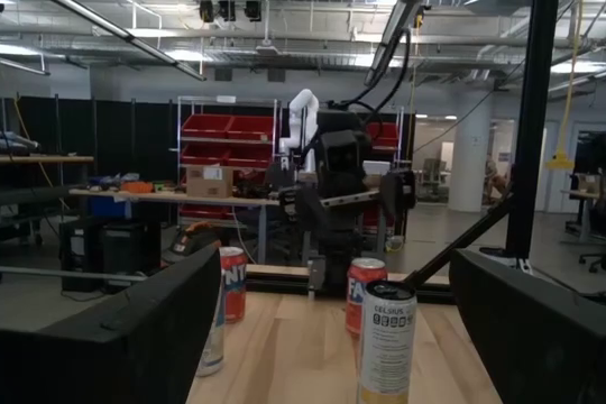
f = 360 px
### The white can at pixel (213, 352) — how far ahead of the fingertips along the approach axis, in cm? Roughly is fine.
about 29 cm

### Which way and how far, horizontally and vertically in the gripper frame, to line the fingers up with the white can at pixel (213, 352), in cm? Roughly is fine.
left 14 cm, then down 30 cm

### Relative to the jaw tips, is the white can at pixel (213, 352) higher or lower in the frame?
lower

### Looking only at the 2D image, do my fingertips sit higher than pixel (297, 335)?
yes

